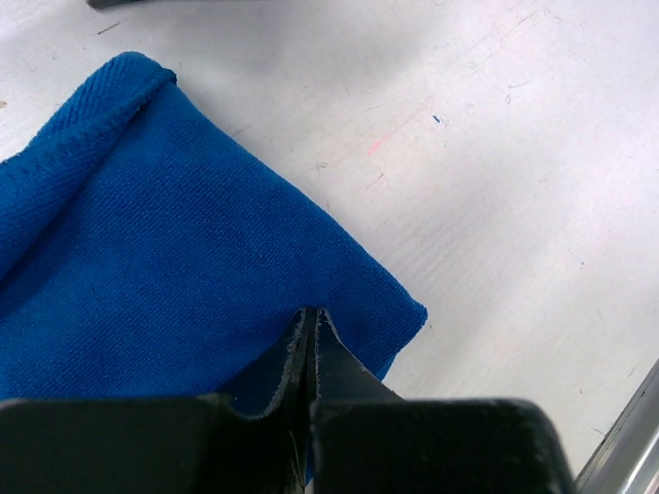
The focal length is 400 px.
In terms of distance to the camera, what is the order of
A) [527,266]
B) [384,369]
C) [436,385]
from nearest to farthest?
[384,369], [436,385], [527,266]

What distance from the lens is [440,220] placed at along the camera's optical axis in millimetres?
180

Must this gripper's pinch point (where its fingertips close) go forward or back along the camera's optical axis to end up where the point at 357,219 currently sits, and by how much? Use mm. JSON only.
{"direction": "forward", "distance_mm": 22}

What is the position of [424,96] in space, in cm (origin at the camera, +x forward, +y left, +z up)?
(18.8, -4.2, 7.2)

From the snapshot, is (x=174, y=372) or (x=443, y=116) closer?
(x=174, y=372)

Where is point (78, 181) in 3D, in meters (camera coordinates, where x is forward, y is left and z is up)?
(0.123, 0.080, 0.021)

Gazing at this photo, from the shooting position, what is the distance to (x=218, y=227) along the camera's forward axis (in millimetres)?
137

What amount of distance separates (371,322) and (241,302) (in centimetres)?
4.6

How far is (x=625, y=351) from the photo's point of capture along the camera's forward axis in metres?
0.194

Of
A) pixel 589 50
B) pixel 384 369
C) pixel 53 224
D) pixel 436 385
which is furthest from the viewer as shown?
pixel 589 50

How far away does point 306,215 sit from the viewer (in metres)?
0.144

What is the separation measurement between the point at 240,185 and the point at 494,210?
118mm

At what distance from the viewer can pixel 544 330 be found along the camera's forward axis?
18.4 cm

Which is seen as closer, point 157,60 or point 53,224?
point 53,224

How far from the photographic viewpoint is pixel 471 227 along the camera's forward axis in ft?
0.601

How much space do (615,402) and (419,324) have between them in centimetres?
12.0

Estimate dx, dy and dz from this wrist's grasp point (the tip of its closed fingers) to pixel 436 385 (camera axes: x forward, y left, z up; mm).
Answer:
(19, -50, -32)

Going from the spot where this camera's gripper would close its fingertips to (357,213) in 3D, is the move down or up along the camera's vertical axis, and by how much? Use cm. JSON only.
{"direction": "up", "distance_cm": 4.0}

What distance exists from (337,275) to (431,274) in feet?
0.169

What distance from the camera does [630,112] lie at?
22.0cm

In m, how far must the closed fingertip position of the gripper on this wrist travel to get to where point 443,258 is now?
0.066

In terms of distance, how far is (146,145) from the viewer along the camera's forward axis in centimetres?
13.4

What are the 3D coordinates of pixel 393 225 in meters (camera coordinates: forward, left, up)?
(0.174, -0.025, 0.011)

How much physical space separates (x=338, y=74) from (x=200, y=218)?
92 millimetres

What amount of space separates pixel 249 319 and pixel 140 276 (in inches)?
1.50

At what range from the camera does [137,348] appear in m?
0.127

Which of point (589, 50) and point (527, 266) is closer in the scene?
point (527, 266)
